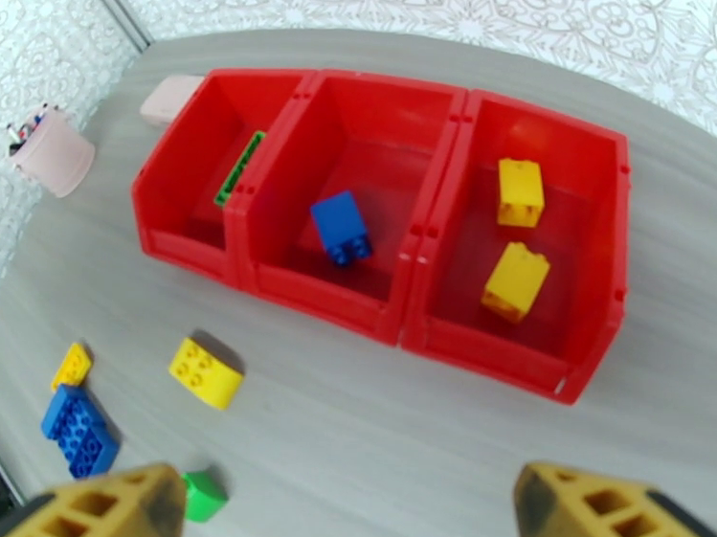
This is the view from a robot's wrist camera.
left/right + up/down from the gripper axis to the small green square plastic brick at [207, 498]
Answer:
left by 109 mm and down by 161 mm
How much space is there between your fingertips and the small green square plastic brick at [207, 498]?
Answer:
217 mm
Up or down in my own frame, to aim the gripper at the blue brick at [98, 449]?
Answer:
down
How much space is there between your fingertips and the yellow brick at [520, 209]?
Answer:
235 mm
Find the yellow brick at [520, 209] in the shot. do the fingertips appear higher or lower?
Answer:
lower
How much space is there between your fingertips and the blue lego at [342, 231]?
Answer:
210 mm
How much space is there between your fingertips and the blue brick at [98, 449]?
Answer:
315 mm
